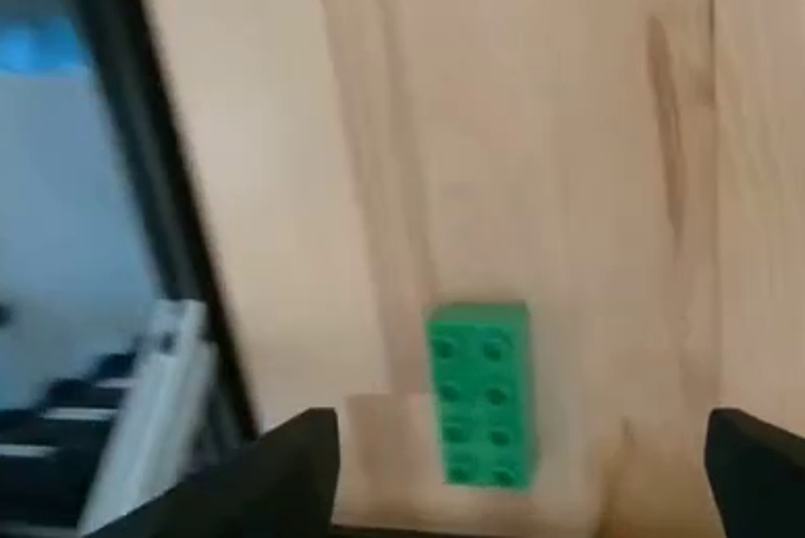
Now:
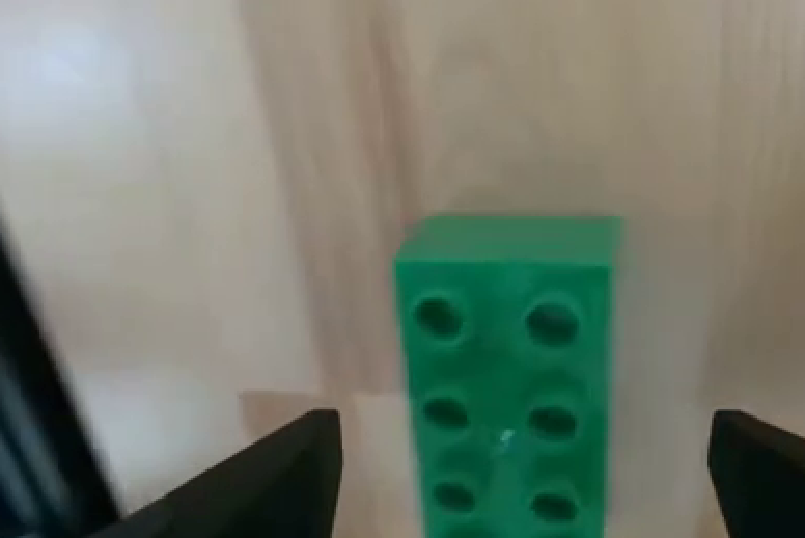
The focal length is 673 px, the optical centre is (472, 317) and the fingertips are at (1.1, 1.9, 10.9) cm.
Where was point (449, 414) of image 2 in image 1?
[449, 394]
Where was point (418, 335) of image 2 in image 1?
[436, 359]
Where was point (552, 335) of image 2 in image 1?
[493, 357]
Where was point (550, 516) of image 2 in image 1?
[498, 444]
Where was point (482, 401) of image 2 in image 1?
[465, 389]
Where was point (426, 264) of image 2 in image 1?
[443, 326]
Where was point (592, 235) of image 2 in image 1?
[515, 314]
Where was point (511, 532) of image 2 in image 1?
[483, 453]
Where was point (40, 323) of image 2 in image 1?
[235, 339]
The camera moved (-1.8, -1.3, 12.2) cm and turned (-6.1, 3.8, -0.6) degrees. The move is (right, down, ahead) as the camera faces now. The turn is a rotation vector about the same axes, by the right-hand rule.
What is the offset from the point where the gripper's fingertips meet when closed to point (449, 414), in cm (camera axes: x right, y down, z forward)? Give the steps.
Same point in image 1: (449, 394)
Lens distortion: small
With the camera's turn undone = (449, 394) rotated by (6.1, -3.8, 0.6) degrees = (404, 322)
Parallax in y = 322 − 414 = -92 px
Pixels from centre = 322 − 317 = 5 px
Depth = (focal length × move down − pixels from centre × move ahead) / parallax = (673 × (-1.3) − 5 × 12.2) / (-92) = (-874.9 − 61) / (-92) = -935.9 / (-92) = 10.2 cm
Right of the camera = (x − centre x) × depth / focal length = (449 − 472) × 10.2 / 673 = -0.3 cm
Down from the camera = (y − centre y) × depth / focal length = (414 − 317) × 10.2 / 673 = 1.5 cm
Offset = (right, down, depth) − fingertips = (-0.3, 1.5, 10.2) − (1.1, 1.9, 10.9) = (-1.4, -0.4, -0.7) cm
Is that point where the fingertips would close? yes
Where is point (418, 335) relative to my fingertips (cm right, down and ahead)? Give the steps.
Same point in image 1: (436, 359)
Lens distortion: small
With the camera's turn undone = (436, 359) rotated by (6.1, -3.8, 0.6) degrees = (391, 287)
Parallax in y = 287 − 335 = -48 px
Pixels from centre = 287 − 317 = -30 px
Depth = (focal length × move down − pixels from centre × move ahead) / parallax = (673 × (-1.3) − (-30) × 12.2) / (-48) = (-874.9 − (-366)) / (-48) = -508.9 / (-48) = 10.6 cm
Right of the camera = (x − centre x) × depth / focal length = (418 − 472) × 10.6 / 673 = -0.9 cm
Down from the camera = (y − centre y) × depth / focal length = (335 − 317) × 10.6 / 673 = 0.3 cm
Offset = (right, down, depth) − fingertips = (-0.9, 0.3, 10.6) − (1.1, 1.9, 10.9) = (-2.0, -1.6, -0.3) cm
Is that point where the fingertips would close? maybe
